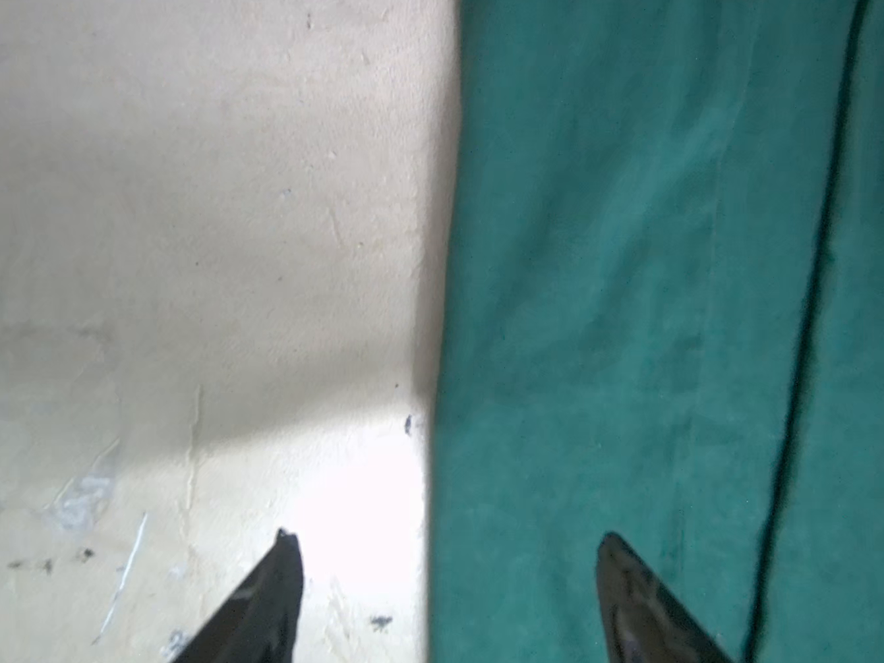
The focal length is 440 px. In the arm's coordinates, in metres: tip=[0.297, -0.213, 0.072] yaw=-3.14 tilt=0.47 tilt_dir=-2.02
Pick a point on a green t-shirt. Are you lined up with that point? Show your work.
Green t-shirt: pixel (629, 261)
Where the gripper would land: (410, 452)
Gap right in the picture ≈ 0.076 m
Gap up in the picture ≈ 0.061 m
Picture right, in the arm's axes = (cos(yaw), sin(yaw)) = (cos(-3.14), sin(-3.14)) = (-1.000, -0.002)
Picture up, in the arm's axes = (-sin(yaw), cos(yaw)) = (0.002, -1.000)
Move = gap right * picture right + gap up * picture up = 0.076 * (-1.000, -0.002) + 0.061 * (0.002, -1.000) = (-0.076, -0.061) m
Goal = tip + move = (0.297, -0.213) + (-0.076, -0.061) = (0.221, -0.274) m
Distance to move = sqrt((-0.076)^2 + (-0.061)^2) = 0.097 m
Lined up (within 0.02 m)? 0.097 >= 0.02, so no
